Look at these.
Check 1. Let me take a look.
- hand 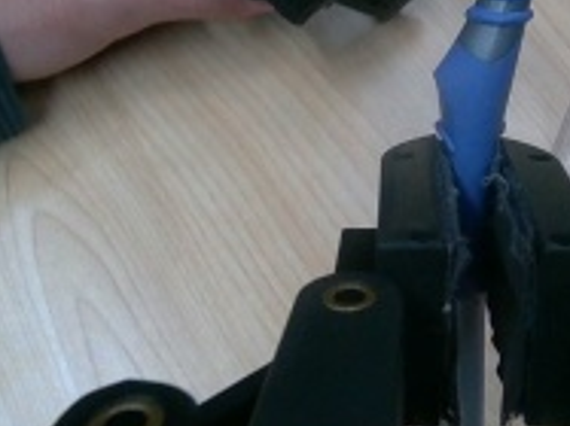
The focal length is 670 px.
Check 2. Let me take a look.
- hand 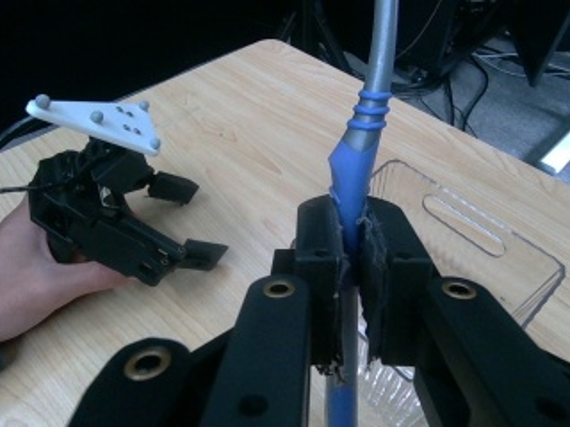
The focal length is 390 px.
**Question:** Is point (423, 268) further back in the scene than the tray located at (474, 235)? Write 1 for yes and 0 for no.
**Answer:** 0

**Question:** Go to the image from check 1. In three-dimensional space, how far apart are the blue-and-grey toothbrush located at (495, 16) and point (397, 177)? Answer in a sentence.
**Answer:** It's about 2.7 cm.

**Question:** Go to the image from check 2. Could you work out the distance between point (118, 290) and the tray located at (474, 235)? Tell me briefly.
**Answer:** Around 26.5 cm, point to point.

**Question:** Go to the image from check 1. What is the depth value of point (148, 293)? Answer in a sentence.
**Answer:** Point (148, 293) sits about 24.9 cm away.

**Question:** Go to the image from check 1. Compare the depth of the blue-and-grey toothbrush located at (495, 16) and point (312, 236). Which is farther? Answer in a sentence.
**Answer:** I'd go with point (312, 236).

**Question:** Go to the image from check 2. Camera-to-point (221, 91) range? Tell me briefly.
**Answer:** Roughly 49.9 cm from the viewpoint.

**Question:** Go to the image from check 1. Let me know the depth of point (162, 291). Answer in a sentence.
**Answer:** Point (162, 291) sits about 24.9 cm away.

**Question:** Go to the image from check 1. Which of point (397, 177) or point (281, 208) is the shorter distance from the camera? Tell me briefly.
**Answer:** Should be point (397, 177).

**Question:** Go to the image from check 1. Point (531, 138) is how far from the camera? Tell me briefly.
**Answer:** Approximately 25.2 cm.

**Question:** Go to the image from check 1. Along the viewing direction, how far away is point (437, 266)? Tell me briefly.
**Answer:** Close to 7.6 cm.

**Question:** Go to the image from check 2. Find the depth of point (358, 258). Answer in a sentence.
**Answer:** The camera is 10.0 cm from point (358, 258).

